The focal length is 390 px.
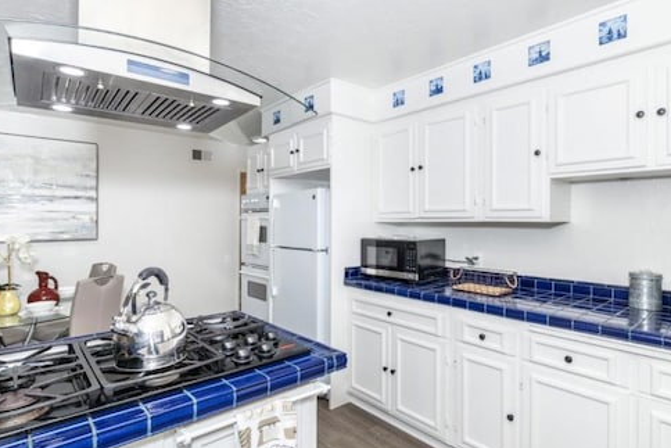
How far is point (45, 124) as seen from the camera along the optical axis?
3430 millimetres

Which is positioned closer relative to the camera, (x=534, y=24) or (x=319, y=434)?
(x=534, y=24)

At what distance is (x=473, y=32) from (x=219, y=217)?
3.21m

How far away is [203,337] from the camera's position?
146 cm

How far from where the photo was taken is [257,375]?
3.87 feet

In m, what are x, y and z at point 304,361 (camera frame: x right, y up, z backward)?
(-0.10, -0.45, -1.30)

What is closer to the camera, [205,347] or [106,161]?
[205,347]

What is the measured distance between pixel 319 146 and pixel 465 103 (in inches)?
42.3

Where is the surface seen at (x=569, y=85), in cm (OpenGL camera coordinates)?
(121, 72, -199)

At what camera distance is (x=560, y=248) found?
2339 mm

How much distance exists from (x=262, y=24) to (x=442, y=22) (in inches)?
37.6

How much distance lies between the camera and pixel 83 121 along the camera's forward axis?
3.57 meters

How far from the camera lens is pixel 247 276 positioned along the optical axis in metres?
3.70

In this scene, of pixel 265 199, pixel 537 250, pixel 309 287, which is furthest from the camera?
pixel 265 199

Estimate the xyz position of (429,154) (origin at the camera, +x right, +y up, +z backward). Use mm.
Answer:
(641, 476, -2664)

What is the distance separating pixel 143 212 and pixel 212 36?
230cm

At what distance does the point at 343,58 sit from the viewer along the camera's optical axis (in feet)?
8.21

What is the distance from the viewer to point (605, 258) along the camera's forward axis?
2.17m

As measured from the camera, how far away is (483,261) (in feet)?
8.92

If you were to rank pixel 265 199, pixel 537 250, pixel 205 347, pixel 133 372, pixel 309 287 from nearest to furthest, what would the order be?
pixel 133 372
pixel 205 347
pixel 537 250
pixel 309 287
pixel 265 199

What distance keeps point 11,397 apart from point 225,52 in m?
2.10

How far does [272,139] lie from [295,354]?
251cm
